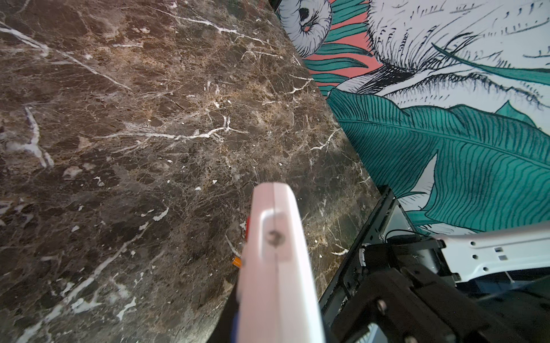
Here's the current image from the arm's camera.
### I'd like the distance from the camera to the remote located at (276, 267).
That's 5.7cm.

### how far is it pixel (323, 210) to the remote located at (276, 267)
Approximately 39.5cm.

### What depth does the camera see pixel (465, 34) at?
It's about 43.5cm away.

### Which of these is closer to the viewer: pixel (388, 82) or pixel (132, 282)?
Going with pixel (132, 282).

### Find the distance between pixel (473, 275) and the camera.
It's about 29.0cm away.

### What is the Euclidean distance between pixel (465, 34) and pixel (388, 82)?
Roughly 16.6cm in a straight line.

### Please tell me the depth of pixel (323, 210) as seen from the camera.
It's about 42.8cm away.

